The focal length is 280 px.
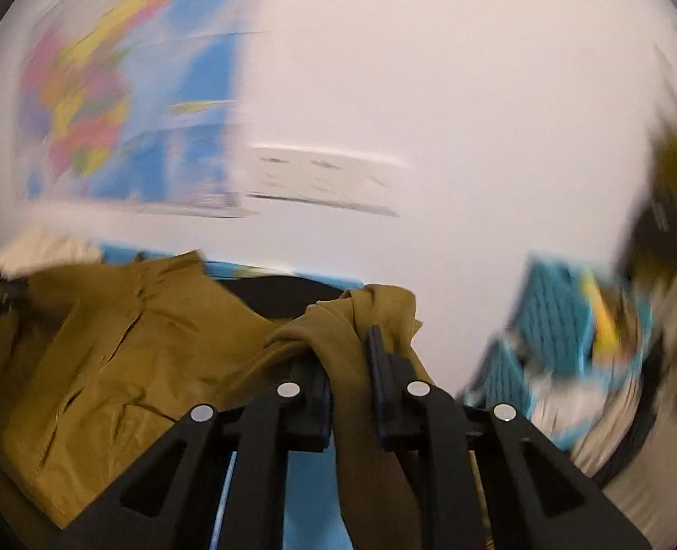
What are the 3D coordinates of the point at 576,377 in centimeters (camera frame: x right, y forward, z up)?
(55.7, 45.3, -25.0)

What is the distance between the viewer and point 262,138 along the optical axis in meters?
0.44

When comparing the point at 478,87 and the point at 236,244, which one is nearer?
the point at 478,87

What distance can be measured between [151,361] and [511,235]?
0.70 meters

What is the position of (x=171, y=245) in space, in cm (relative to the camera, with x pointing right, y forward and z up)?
(-37.5, 54.8, 6.4)

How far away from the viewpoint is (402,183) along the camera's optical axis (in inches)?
18.71

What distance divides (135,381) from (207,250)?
0.33 meters

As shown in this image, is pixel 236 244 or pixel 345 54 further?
pixel 236 244

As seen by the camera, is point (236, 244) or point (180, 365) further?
point (236, 244)

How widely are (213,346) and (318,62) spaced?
1.580 ft

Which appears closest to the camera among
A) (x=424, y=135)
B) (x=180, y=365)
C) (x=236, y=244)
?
(x=180, y=365)

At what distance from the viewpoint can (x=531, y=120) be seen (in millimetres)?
383

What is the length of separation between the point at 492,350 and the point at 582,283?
0.971 ft

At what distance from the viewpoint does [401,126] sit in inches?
16.81

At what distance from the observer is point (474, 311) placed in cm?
61.2

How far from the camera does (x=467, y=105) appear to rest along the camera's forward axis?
392 millimetres

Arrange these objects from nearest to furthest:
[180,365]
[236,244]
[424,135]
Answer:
1. [180,365]
2. [424,135]
3. [236,244]

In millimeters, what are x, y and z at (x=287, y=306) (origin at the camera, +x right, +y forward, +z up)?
(-88, 475, -54)

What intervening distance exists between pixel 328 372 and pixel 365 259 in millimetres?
461

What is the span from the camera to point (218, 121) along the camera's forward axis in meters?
0.42

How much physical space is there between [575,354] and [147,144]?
1004mm

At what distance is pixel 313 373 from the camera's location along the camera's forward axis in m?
0.10

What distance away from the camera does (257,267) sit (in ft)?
1.85
